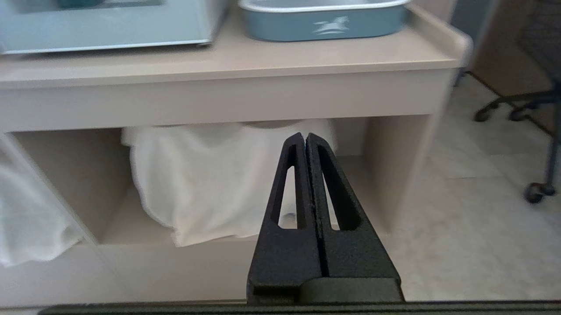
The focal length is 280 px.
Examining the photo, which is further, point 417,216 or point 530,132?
point 530,132

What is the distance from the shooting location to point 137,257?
2.704 feet

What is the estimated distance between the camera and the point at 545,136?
1657 millimetres

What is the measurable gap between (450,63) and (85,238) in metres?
0.931

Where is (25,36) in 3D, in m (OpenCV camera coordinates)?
(-0.452, -0.215, 0.502)

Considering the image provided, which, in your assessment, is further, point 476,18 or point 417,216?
point 476,18

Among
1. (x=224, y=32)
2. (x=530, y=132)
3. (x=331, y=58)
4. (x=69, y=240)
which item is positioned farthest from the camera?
(x=530, y=132)

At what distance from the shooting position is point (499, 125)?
1.748 metres

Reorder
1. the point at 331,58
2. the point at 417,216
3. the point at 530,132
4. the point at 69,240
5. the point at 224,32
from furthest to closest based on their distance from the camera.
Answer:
the point at 530,132, the point at 417,216, the point at 69,240, the point at 224,32, the point at 331,58

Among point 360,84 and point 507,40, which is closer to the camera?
point 360,84

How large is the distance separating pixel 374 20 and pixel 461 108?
1.710 m

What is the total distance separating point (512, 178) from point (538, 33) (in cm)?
70.7

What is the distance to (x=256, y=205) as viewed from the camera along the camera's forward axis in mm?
760

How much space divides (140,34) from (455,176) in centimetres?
151.7

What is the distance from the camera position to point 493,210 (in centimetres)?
130.4

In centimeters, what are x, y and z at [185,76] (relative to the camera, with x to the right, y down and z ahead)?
(-15.7, -13.2, 46.4)

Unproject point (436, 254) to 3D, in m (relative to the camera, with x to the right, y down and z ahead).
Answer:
(0.621, 0.392, 1.153)

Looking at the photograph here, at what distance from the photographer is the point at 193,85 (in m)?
0.477

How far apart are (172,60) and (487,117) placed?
1963 millimetres

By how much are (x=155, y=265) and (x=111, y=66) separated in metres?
0.615

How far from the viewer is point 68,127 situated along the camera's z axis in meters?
0.533

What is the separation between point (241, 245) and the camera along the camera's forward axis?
796 millimetres

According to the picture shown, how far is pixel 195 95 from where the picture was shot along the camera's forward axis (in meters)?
0.490
